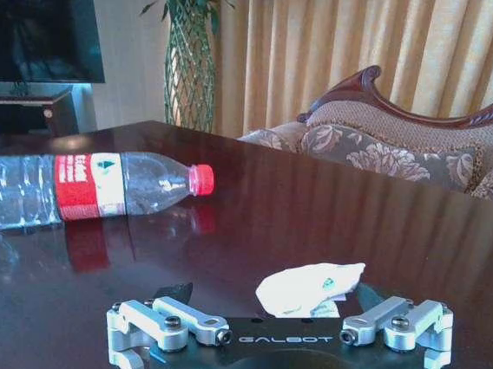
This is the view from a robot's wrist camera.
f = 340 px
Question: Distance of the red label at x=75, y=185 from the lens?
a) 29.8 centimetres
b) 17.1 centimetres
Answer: a

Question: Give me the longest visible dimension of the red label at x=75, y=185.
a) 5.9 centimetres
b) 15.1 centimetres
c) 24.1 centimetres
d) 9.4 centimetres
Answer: a

